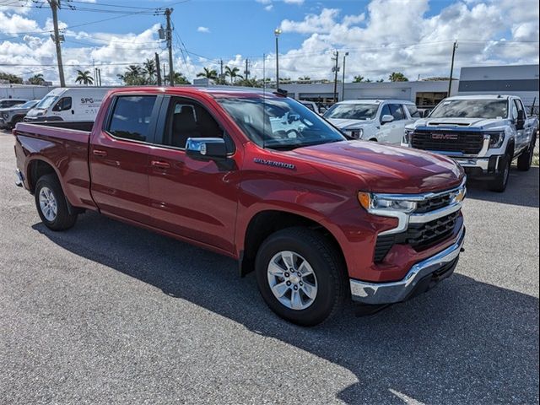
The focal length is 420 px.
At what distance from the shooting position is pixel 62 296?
13.0 feet

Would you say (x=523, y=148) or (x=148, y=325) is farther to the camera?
(x=523, y=148)

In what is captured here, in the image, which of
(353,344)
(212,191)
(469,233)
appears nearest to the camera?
(353,344)

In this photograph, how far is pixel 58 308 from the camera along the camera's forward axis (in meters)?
3.73

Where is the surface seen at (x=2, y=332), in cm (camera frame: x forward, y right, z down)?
(334, -211, 103)

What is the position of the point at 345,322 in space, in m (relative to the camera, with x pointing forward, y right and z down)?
(3.55, 0.63, 1.01)

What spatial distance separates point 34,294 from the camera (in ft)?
13.1

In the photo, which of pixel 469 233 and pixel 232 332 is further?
pixel 469 233

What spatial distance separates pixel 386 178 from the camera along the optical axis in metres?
3.01

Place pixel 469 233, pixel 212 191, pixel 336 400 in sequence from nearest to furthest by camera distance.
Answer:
pixel 336 400 → pixel 212 191 → pixel 469 233

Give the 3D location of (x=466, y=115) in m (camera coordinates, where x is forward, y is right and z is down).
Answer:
(9.49, 4.41, -1.96)

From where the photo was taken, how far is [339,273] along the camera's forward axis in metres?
3.17

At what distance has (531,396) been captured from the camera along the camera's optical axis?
2.51 metres

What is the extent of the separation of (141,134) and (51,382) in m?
2.56

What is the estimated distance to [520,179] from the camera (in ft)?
33.1

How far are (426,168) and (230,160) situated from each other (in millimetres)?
1613

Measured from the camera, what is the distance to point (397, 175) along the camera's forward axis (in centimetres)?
306

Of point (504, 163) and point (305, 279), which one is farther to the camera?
point (504, 163)

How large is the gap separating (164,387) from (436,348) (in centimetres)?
197

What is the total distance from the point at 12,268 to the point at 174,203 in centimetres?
204

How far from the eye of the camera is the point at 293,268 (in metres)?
3.41

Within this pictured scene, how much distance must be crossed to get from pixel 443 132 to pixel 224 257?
18.8 feet

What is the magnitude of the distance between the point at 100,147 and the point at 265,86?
2.01 m
